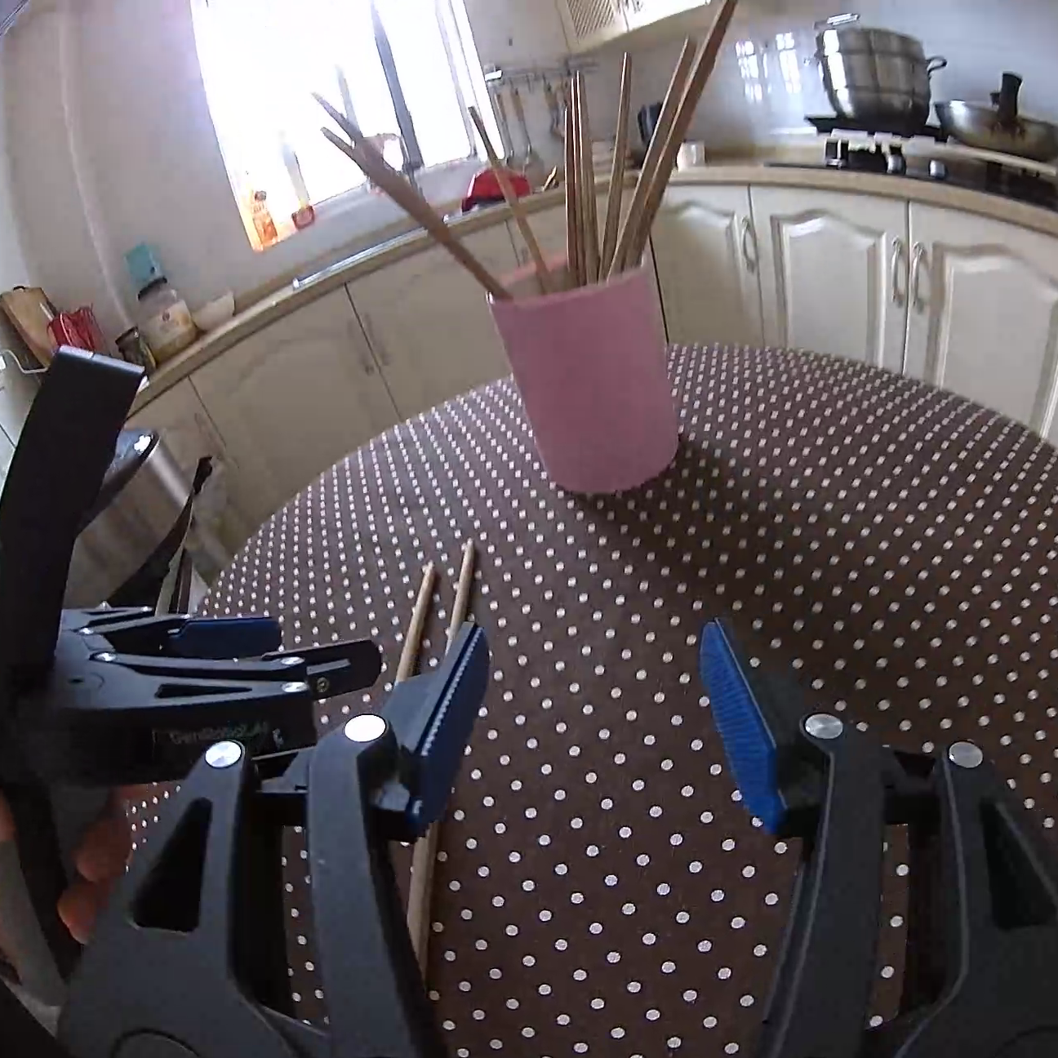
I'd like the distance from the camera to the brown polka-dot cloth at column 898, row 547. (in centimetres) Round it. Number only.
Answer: 22
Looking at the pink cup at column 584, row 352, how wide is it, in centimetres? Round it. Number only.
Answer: 8
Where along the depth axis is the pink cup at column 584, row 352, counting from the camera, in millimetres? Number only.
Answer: 238
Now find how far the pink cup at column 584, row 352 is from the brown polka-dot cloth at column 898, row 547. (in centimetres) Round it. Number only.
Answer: 19
